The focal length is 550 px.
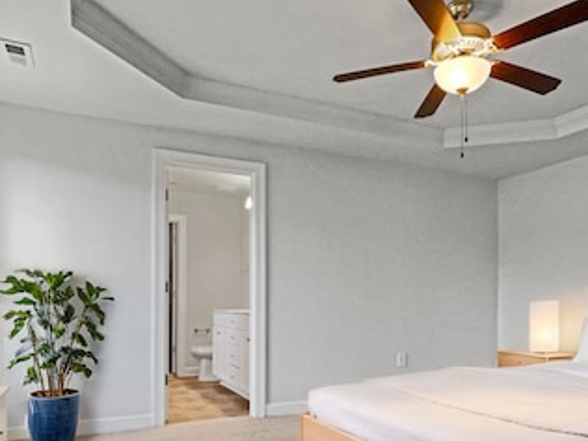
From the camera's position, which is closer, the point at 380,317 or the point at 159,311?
the point at 159,311

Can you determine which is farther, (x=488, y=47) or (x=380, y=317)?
(x=380, y=317)

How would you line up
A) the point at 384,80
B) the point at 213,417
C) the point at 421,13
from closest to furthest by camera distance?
the point at 421,13
the point at 384,80
the point at 213,417

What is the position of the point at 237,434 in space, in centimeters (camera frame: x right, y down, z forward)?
(-42, 161, 406)

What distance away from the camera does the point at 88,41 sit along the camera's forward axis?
3.08 m

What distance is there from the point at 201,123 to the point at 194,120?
3.8 inches

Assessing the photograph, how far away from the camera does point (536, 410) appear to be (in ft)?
7.88

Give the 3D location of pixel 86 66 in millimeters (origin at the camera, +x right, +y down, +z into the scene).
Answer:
(-1207, -892, 3422)

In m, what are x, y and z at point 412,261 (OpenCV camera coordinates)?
(1.20, 0.43, 5.51)

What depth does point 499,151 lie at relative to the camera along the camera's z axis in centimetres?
496

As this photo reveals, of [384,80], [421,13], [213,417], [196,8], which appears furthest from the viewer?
[213,417]

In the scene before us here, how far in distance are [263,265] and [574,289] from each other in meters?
2.88

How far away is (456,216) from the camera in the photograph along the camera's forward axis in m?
5.78

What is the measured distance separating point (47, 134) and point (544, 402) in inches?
149

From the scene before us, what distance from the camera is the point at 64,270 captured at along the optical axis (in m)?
4.19

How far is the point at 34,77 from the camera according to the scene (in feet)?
12.0

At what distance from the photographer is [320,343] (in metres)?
4.95

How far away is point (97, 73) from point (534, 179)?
165 inches

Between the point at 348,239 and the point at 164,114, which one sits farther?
the point at 348,239

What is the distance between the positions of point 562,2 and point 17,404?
167 inches

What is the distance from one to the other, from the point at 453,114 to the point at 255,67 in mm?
1703

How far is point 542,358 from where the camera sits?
463 cm

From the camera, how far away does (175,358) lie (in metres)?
7.15
